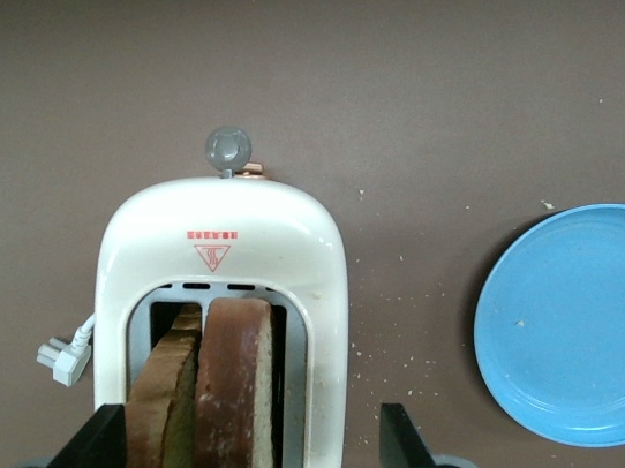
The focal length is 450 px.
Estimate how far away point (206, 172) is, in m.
0.367
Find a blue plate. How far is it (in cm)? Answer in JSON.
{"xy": [561, 315], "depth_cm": 36.8}
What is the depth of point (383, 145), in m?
0.364
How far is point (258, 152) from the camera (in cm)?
36.6
